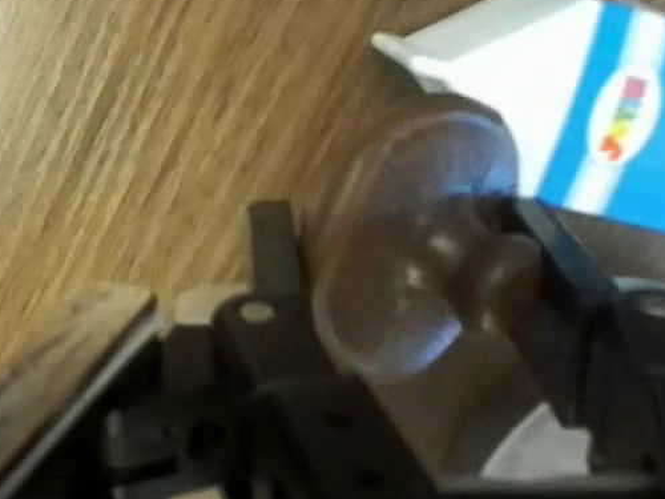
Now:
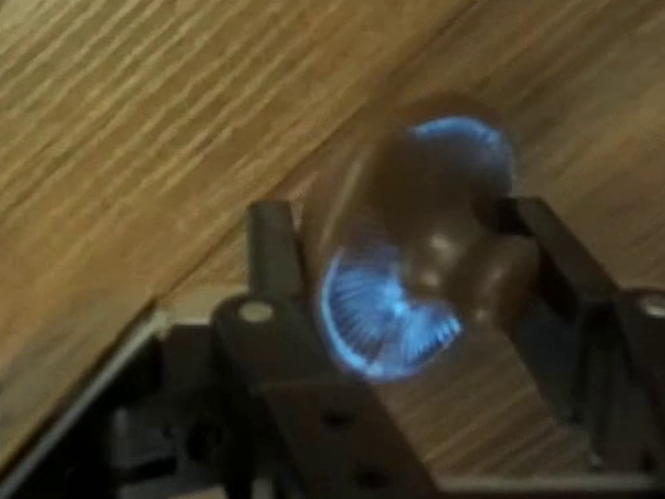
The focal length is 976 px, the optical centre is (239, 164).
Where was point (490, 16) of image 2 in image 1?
out of view
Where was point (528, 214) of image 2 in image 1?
on the gripper
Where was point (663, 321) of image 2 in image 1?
on the gripper
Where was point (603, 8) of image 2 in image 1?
out of view
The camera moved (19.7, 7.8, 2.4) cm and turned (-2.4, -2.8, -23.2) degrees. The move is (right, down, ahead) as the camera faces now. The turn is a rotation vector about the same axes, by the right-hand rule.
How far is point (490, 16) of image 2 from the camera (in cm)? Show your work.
Same point in image 1: out of view, so can't triangulate
Estimated depth ≈ 19.2 cm
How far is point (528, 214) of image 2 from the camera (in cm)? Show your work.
Same point in image 1: it moves with the camera, so can't triangulate
Estimated depth ≈ 16.2 cm
